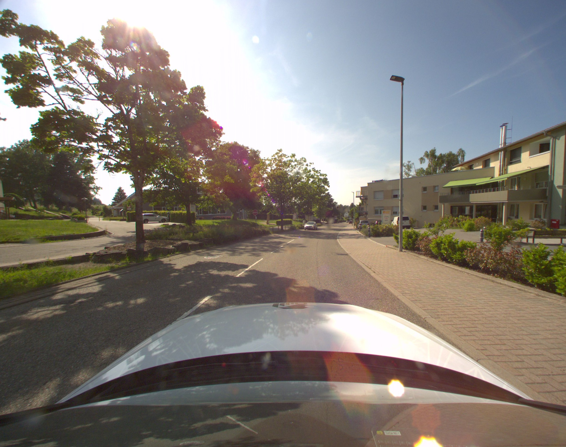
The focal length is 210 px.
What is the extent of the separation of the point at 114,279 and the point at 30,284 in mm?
1513

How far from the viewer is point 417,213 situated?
3417 centimetres

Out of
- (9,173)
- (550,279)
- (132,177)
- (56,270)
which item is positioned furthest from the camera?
(9,173)

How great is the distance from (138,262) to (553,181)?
30.6m

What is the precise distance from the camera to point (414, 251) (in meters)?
9.45

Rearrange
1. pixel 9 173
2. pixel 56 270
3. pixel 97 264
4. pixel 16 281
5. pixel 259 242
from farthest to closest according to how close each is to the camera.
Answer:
1. pixel 9 173
2. pixel 259 242
3. pixel 97 264
4. pixel 56 270
5. pixel 16 281

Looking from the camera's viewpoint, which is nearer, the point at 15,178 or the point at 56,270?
the point at 56,270

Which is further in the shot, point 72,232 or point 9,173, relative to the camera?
point 9,173

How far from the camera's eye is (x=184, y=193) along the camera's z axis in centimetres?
2486

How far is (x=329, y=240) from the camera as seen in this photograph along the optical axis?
1727 cm

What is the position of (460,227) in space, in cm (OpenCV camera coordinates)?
(2031, 66, 2483)

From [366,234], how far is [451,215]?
60.4 ft

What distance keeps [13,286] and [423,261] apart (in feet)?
36.7

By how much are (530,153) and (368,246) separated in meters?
22.8

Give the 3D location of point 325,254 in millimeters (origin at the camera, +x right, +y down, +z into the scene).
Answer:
(1783, 1496, 9928)

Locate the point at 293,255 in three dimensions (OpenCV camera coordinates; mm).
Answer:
(282, 1498, 9586)

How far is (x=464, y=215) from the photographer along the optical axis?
1180 inches

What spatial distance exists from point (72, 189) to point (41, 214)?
32970mm

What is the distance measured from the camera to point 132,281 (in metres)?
5.57

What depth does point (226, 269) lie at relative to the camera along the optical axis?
6.84 meters

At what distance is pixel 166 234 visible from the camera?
13.7 m

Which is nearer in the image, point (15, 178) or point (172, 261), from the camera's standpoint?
point (172, 261)

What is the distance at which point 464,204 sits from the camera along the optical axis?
29.1 meters
